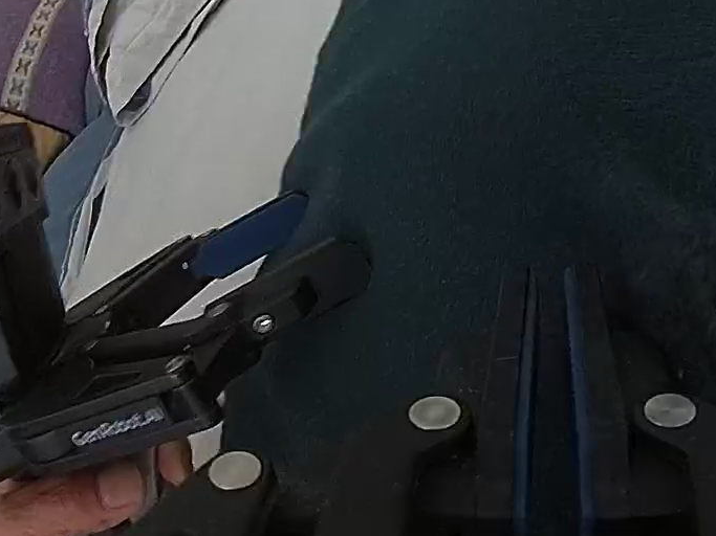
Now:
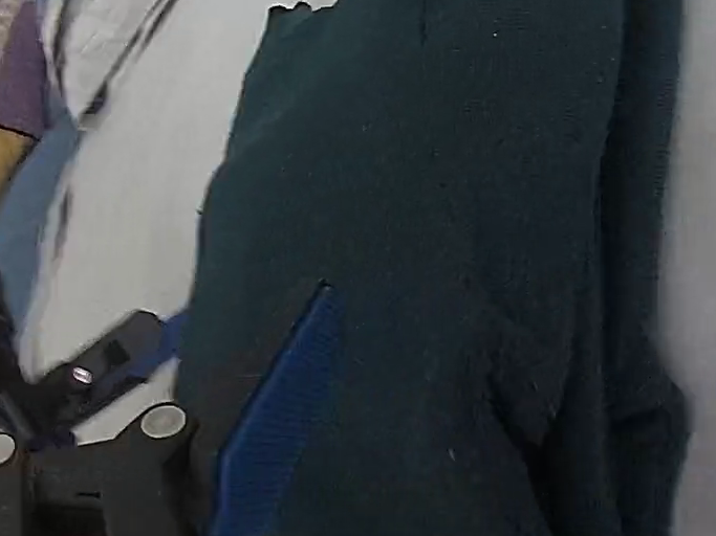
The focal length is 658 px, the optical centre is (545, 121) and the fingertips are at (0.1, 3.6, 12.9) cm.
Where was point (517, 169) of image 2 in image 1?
[664, 82]
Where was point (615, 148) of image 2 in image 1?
out of view
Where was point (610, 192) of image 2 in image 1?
out of view
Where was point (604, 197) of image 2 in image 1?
out of view
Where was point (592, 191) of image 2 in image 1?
out of view
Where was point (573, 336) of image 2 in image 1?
out of view
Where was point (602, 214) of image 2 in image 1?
out of view
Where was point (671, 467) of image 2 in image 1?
out of view
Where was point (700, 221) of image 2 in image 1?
out of view
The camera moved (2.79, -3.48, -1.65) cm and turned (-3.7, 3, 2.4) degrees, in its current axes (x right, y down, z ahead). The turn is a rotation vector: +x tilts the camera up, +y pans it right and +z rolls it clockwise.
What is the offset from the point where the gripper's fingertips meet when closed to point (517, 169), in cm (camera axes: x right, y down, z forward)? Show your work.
Match in image 1: (664, 82)
Lens distortion: small
With the camera's turn undone = (664, 82) rotated by (3.7, -3, -2.4) degrees = (627, 35)
Parallax in y = 35 − 169 = -134 px
Pixels from centre = 35 − 121 = -86 px
Depth = (focal length × move down − pixels from centre × move ahead) ÷ parallax = (658 × (-3.48) − (-86) × (-1.65)) ÷ (-134) = (-2289.84 − 141.9) ÷ (-134) = -2431.74 ÷ (-134) = 18.1 cm
Right of the camera = (x − centre x) × depth ÷ focal length = (517 − 545) × 18.1 ÷ 658 = -0.8 cm
Down from the camera = (y − centre y) × depth ÷ focal length = (169 − 121) × 18.1 ÷ 658 = 1.3 cm
Offset = (right, down, depth) − fingertips = (-0.8, 1.3, 18.1) − (0.1, 3.6, 12.9) = (-0.9, -2.3, 5.2) cm
Would closing now pinch that exact spot? no
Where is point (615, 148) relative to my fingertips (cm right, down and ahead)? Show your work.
Match in image 1: out of view, so can't triangulate
Estimated depth ≈ 18.7 cm
Right of the camera = (x − centre x) × depth ÷ focal length = (615 − 545) × 18.7 ÷ 658 = 2.0 cm
Down from the camera = (y − centre y) × depth ÷ focal length = (148 − 121) × 18.7 ÷ 658 = 0.8 cm
Offset = (right, down, depth) − fingertips = (2.0, 0.8, 18.7) − (0.1, 3.6, 12.9) = (1.9, -2.8, 5.8) cm
Would closing now pinch that exact spot? no
